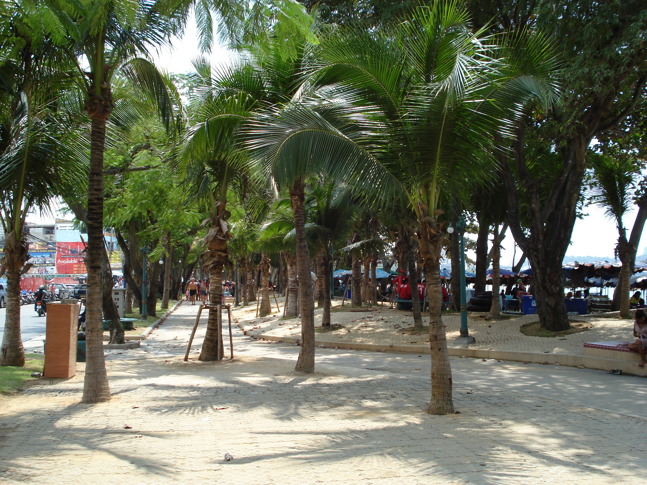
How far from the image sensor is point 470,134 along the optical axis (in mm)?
7328

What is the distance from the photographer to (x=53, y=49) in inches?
299

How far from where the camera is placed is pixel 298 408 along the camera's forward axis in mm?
7395

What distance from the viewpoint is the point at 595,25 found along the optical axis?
1230cm

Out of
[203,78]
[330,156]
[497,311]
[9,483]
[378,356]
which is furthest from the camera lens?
[497,311]

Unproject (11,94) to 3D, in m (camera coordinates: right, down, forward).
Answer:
(-4.59, -2.17, 7.98)

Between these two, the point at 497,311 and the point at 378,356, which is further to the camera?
the point at 497,311

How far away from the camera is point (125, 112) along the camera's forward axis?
10.5 meters

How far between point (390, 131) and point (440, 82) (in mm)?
944

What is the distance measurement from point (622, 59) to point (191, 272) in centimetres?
5885

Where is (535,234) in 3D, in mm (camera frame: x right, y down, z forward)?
(6111, -240, 15664)

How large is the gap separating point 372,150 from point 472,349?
820 cm

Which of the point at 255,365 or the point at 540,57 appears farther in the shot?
the point at 255,365

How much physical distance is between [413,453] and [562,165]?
1478 cm

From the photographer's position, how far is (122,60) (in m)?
8.07

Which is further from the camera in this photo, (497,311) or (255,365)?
(497,311)

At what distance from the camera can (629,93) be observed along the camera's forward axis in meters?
13.2

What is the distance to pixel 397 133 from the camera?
7.59 metres

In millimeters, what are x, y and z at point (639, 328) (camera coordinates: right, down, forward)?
(6094, 1655, 10469)

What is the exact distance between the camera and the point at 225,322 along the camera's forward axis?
27.0 metres

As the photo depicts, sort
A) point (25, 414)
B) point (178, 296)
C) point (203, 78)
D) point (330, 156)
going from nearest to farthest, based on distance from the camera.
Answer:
point (25, 414) < point (330, 156) < point (203, 78) < point (178, 296)

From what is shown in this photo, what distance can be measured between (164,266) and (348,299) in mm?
13016

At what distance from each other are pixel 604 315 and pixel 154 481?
1885 centimetres
